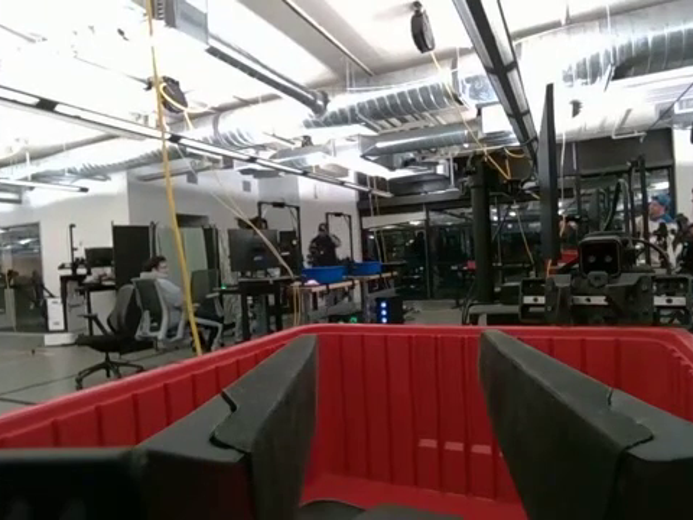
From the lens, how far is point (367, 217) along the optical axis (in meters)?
6.031

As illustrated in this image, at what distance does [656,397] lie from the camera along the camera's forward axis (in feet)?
1.432

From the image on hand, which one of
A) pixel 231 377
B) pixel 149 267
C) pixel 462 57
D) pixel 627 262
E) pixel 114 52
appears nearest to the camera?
pixel 231 377

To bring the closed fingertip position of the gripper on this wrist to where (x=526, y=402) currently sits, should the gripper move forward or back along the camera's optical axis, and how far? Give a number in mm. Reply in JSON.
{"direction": "back", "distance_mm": 29}

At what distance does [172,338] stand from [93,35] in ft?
8.756

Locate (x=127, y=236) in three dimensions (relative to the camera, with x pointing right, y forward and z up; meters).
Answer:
(-2.438, 5.223, 0.265)

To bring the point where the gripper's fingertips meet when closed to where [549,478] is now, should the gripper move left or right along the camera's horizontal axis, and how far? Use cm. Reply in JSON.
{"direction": "right", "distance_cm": 2.1}

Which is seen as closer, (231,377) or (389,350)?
(231,377)

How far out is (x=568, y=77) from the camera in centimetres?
394.6

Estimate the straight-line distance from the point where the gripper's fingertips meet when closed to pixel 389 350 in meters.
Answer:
0.488

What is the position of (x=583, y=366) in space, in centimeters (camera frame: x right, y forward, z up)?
(25.5, 49.4, -11.4)

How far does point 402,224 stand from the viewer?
5.994 metres

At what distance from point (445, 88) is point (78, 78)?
314.4 centimetres

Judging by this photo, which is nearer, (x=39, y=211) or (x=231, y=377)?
(x=231, y=377)

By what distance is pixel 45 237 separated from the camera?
5.554 metres

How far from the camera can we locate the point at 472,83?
4317 millimetres

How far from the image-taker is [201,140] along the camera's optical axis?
500.6cm

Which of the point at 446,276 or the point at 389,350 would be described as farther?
the point at 446,276

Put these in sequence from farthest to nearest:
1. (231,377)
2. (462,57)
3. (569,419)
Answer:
(462,57)
(231,377)
(569,419)

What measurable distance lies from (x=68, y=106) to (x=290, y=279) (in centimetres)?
232.8

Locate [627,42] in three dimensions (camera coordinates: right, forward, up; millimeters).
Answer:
(2197, 3616, 1700)

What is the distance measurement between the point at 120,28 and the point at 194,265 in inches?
124.26

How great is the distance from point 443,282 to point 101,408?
5800 mm

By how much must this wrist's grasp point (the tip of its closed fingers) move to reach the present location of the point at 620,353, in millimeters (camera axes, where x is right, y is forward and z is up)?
(272, 368, -76)

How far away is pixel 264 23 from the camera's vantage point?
12.376 feet

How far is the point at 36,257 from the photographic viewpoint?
216.67 inches

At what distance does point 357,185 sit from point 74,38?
10.974ft
